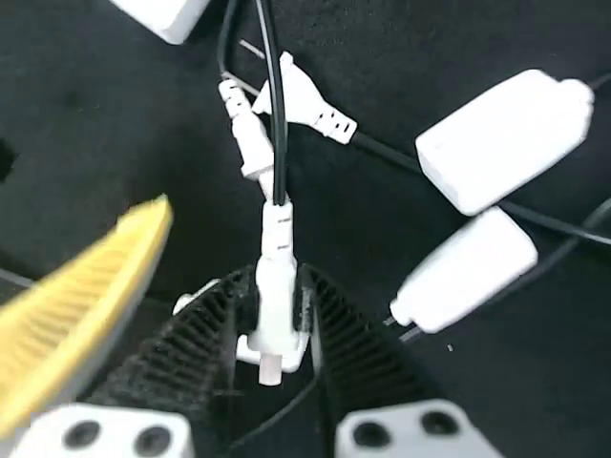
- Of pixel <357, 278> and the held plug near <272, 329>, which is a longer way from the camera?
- pixel <357, 278>
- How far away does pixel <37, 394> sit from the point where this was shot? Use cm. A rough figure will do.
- 9 centimeters
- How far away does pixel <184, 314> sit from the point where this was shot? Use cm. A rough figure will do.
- 10 centimeters
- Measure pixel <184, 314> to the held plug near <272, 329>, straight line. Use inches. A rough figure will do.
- 1 inch
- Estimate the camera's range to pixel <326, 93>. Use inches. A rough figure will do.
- 7 inches
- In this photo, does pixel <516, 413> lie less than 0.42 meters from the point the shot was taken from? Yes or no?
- yes
